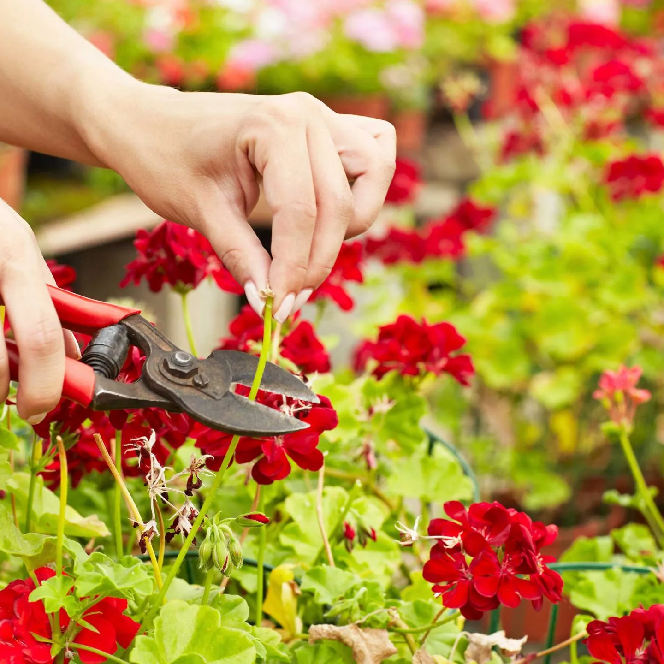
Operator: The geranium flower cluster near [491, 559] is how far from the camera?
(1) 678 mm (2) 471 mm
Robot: 1
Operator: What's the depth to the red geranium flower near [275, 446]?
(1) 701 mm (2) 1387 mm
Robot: 1
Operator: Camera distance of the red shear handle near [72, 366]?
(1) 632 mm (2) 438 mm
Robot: 1
